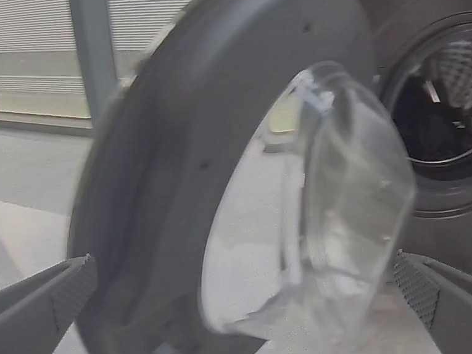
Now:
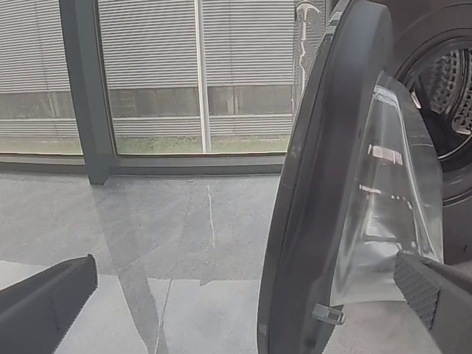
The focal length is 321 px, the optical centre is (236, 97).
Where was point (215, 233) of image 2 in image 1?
hidden
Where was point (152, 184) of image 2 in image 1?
hidden
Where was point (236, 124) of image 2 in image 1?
hidden
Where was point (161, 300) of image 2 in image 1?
hidden
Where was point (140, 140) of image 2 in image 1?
hidden
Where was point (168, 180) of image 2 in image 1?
hidden
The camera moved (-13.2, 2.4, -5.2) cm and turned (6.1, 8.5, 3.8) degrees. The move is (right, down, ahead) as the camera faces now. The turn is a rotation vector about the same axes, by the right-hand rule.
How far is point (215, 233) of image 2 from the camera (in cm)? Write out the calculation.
Match in image 1: hidden, so can't triangulate
Estimated depth ≈ 94.2 cm
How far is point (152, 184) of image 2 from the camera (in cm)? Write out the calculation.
Match in image 1: hidden, so can't triangulate
Estimated depth ≈ 122.3 cm
